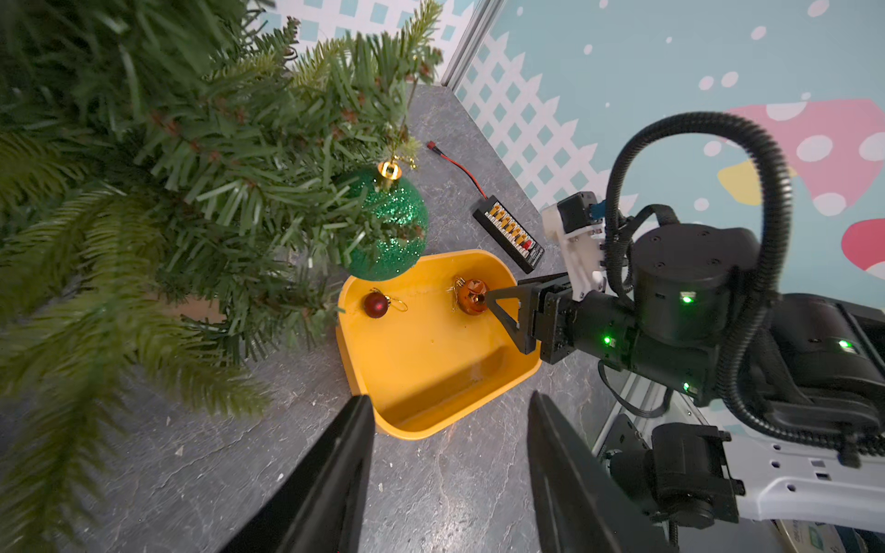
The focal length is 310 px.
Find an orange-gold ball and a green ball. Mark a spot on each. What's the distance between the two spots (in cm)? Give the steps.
Orange-gold ball: at (471, 297), depth ≈ 42.3 cm
Green ball: at (387, 225), depth ≈ 12.2 cm
Gap in the image plane ≈ 7.8 cm
Depth gap = 42.3 - 12.2 = 30.1 cm
Straight-line distance = sqrt(gap in the image plane^2 + depth gap^2) = sqrt(7.8^2 + 30.1^2) = 31.1 cm
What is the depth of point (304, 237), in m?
0.125
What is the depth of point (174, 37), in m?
0.088
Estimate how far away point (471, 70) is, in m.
0.754
